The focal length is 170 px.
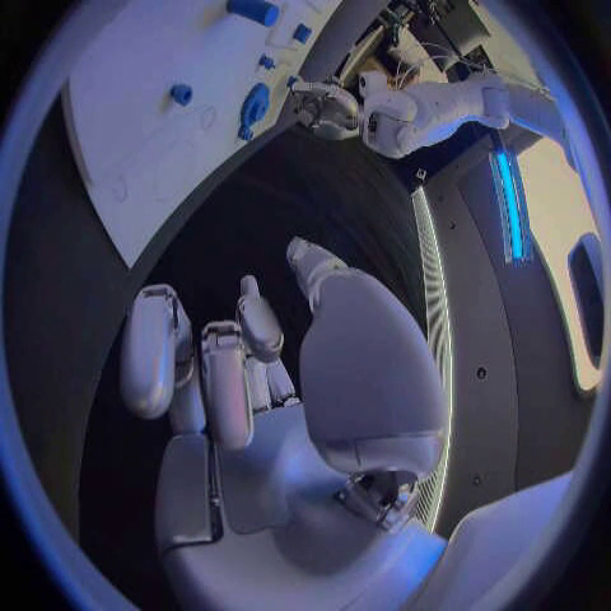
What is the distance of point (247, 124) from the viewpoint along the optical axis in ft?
0.663

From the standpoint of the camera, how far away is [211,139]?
0.167 meters

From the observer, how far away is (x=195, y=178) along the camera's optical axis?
191 mm

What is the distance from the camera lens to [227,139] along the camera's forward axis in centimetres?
19.9

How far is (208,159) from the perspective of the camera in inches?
7.55

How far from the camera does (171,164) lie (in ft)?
0.419

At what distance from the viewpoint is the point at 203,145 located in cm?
16.0

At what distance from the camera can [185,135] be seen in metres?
0.118

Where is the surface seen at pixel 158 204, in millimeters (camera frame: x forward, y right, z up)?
(145, -163, 93)

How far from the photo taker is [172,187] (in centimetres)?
15.4
